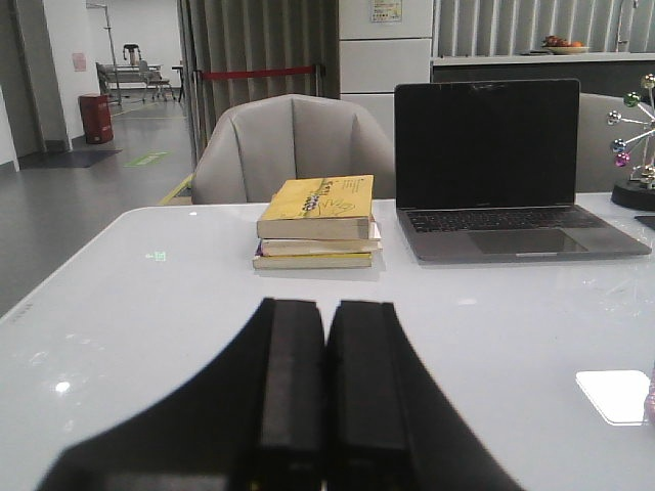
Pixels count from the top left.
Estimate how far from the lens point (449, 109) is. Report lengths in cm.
About 80.9 cm
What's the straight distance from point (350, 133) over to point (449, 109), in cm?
About 39.4 cm
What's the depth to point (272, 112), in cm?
About 118.8 cm
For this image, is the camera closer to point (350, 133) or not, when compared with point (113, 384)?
Nope
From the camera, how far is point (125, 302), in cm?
About 57.0 cm
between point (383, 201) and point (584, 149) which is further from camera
Point (584, 149)
